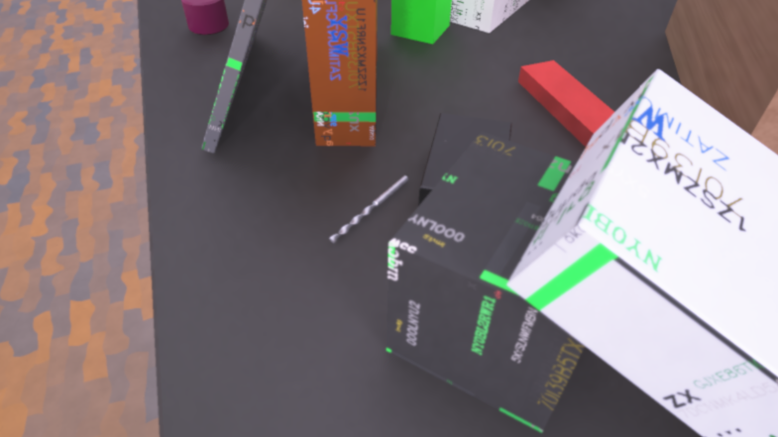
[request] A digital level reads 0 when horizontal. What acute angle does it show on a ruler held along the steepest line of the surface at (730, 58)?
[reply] about 90 degrees
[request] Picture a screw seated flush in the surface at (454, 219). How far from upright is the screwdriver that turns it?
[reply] about 0 degrees
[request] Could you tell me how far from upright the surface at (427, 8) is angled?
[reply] about 0 degrees
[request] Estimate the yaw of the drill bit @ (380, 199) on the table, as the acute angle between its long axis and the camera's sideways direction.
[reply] about 52 degrees
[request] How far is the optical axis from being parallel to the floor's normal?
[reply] about 46 degrees
